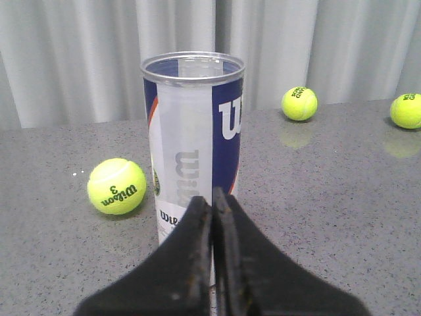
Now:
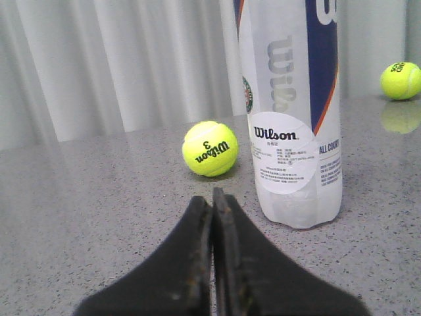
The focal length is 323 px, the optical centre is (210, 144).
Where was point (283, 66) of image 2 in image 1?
[189, 173]
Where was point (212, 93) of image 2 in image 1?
[124, 91]
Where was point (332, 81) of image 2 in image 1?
[232, 182]
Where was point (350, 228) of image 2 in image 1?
hidden
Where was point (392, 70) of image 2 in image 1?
[292, 94]
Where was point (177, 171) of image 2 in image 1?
[81, 201]
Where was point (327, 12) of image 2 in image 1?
[232, 129]
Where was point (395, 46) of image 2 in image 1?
[298, 66]
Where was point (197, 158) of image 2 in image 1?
[102, 202]
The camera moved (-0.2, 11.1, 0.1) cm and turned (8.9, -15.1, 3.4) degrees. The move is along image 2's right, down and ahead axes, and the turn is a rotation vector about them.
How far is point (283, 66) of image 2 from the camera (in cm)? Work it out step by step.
Same point in image 1: (189, 173)
Lens distortion: small
Corrected for the turn = (189, 173) rotated by (-8.9, 15.1, -3.4) degrees = (279, 225)
Shift in y = 225 - 66 = 159 px
Pixels from centre = 225 - 144 = 81 px
Depth = (focal length * move down - pixels from centre * move ahead) / shift = (323 * 11.1 - 81 * 0.1) / 159 = (3585.3 - 8.1) / 159 = 3577.2 / 159 = 22.5 cm
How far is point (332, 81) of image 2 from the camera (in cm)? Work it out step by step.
Same point in image 1: (232, 182)
Lens distortion: small
Corrected for the turn = (232, 182) rotated by (-8.9, 15.1, -3.4) degrees = (328, 234)
Shift in y = 234 - 81 = 153 px
Pixels from centre = 234 - 144 = 90 px
Depth = (focal length * move down - pixels from centre * move ahead) / shift = (323 * 11.1 - 90 * 0.1) / 153 = (3585.3 - 9) / 153 = 3576.3 / 153 = 23.4 cm
